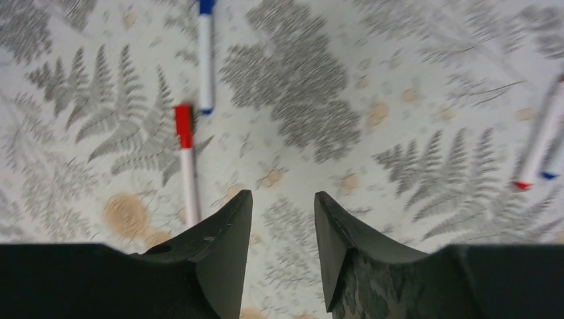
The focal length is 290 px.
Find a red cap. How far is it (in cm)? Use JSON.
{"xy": [183, 107], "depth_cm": 21.5}
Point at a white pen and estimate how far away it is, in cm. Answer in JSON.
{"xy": [208, 66], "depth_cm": 21.5}
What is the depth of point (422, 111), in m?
0.218
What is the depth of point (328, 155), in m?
0.228
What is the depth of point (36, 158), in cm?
24.2
